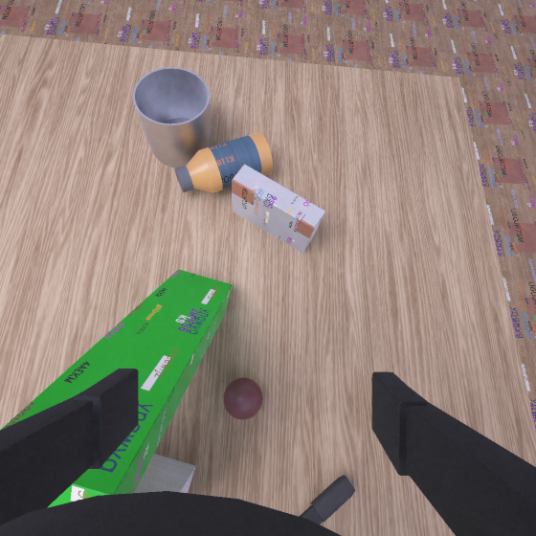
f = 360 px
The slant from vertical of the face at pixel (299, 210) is 90°.
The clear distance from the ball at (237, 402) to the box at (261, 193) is 16.2 cm.
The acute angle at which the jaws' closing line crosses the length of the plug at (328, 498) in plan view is 37°.
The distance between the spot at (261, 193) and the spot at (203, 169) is 8.2 cm.
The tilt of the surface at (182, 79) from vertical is 0°.
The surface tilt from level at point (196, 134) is 89°.
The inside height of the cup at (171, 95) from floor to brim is 7.6 cm.
